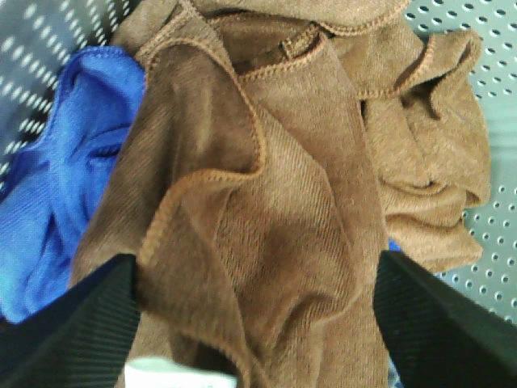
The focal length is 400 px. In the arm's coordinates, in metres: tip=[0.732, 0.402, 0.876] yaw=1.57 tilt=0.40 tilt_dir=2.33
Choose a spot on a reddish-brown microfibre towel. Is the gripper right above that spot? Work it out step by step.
Reddish-brown microfibre towel: at (248, 200)
Going straight down, the gripper lands at: (217, 238)
Error right in the image ~ 0.014 m
Error up in the image ~ 0.016 m
Image right, in the arm's axes = (cos(yaw), sin(yaw)) = (cos(1.57), sin(1.57)) = (0.001, 1.000)
Image up, in the arm's axes = (-sin(yaw), cos(yaw)) = (-1.000, 0.001)
Move = error right * image right + error up * image up = 0.014 * (0.001, 1.000) + 0.016 * (-1.000, 0.001) = (-0.016, 0.014) m
Target = tip + move = (0.732, 0.402) + (-0.016, 0.014) = (0.716, 0.416) m
Distance to move = sqrt((-0.016)**2 + 0.014**2) = 0.021 m
Lined up (within 0.02 m)? 0.021 >= 0.02, so no
